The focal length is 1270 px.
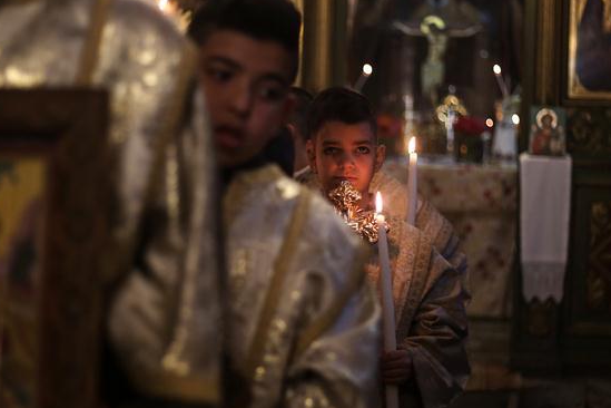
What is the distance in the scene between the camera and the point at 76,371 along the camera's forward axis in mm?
1450

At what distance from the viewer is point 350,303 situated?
200 centimetres

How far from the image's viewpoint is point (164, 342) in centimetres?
153

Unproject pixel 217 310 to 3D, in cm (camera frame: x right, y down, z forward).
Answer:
(-11, 13, 157)

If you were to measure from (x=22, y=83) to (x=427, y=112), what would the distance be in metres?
11.4

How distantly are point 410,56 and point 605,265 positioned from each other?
5.74 metres

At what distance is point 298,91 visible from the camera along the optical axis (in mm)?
4499

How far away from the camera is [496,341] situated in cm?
854

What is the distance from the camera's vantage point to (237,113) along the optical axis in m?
1.98

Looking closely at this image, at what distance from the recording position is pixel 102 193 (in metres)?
1.46

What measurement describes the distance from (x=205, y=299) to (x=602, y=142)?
23.1ft

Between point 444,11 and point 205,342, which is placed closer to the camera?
point 205,342

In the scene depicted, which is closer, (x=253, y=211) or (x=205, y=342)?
(x=205, y=342)

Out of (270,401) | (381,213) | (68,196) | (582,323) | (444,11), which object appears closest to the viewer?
(68,196)

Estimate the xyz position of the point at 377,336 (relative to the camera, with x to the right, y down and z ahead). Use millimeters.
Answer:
(114, 208, 2014)

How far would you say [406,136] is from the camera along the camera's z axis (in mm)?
10531

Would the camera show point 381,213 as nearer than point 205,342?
No

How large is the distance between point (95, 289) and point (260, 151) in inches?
27.5

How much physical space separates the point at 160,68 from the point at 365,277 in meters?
0.63

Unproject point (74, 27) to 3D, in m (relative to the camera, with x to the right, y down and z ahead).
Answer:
(-0.29, -0.22, 1.60)

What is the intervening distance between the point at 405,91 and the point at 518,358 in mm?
5824

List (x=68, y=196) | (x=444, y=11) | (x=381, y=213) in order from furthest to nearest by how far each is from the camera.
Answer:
(x=444, y=11) → (x=381, y=213) → (x=68, y=196)

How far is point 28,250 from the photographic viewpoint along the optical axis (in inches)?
58.2
